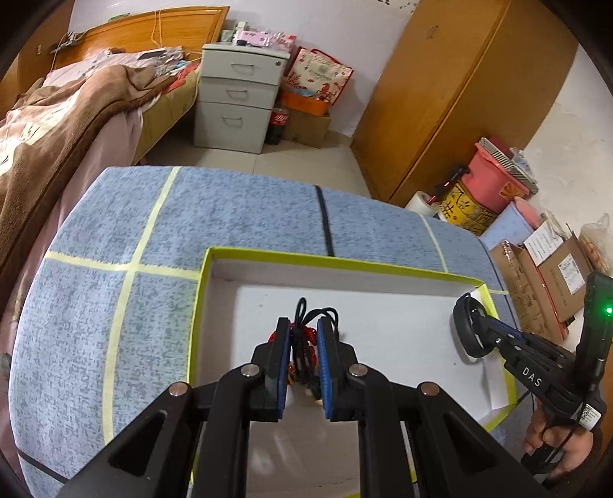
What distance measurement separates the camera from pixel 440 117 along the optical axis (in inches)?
26.44

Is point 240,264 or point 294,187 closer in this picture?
point 240,264

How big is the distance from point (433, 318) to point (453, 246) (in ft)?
0.472

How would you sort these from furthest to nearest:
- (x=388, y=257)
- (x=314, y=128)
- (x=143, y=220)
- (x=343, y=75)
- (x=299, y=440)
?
(x=314, y=128)
(x=343, y=75)
(x=388, y=257)
(x=143, y=220)
(x=299, y=440)

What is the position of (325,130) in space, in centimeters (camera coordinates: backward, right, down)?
(-129.4, 14.3, -83.2)

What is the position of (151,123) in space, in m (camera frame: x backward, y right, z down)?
(-0.569, -0.512, -0.475)

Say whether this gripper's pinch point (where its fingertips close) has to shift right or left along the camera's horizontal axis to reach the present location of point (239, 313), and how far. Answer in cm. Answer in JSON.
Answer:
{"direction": "left", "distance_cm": 4.1}

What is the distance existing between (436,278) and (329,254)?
4.01 inches

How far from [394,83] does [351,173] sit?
640 mm

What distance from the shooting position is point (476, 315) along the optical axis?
177mm

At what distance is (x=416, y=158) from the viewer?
85.2 centimetres

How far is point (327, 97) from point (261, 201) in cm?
133.8

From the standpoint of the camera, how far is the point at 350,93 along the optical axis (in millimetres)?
1250

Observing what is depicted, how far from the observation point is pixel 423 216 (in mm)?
298

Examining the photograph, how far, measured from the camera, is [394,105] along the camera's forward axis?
97.9cm

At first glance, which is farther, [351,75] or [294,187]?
[351,75]

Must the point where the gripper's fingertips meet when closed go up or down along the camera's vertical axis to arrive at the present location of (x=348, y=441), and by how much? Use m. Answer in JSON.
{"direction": "down", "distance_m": 0.077}

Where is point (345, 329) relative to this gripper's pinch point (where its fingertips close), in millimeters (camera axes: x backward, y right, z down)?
(-32, 31, 12)

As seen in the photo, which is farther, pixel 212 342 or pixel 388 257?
pixel 388 257

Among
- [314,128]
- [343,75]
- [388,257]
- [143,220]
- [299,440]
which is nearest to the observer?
[299,440]

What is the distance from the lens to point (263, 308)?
0.155m

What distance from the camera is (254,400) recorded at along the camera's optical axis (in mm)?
63

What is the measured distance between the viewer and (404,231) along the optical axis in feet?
0.835

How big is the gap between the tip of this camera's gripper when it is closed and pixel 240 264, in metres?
0.054

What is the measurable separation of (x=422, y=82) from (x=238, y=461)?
126.7 centimetres

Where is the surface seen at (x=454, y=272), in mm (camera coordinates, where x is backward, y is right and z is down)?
(-251, 190, 10)

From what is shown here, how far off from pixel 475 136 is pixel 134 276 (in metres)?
1.154
